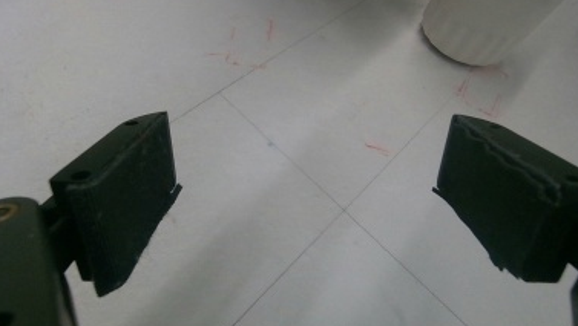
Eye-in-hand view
(1) i need the depth for the point at 244,66
a: 42.2 centimeters
b: 19.3 centimeters
c: 8.9 centimeters
d: 92.0 centimeters
Solution: b
(2) From where the camera sits, does the point at 178,29 lie nearer than the point at 534,231?
a: No
b: Yes
Solution: a
(3) What's the straight distance from the point at 178,29 over to the point at 390,143?
a: 3.5 centimeters
b: 7.1 centimeters
c: 28.3 centimeters
d: 14.1 centimeters
Solution: d
(4) In this picture, how far from the camera is the point at 330,314?
a: 29.5 centimeters
b: 13.6 centimeters
Solution: b
(5) For this image, determine the depth of the point at 32,325.
a: 38.7 centimeters
b: 9.3 centimeters
c: 4.5 centimeters
d: 19.0 centimeters
Solution: c
(6) Give me the range from the camera to the point at 390,143.
a: 31.8 centimeters
b: 10.5 centimeters
c: 18.3 centimeters
Solution: c
(7) what is distance of the point at 480,28 to the camera
a: 19.4 centimeters
b: 9.8 centimeters
c: 4.9 centimeters
Solution: a
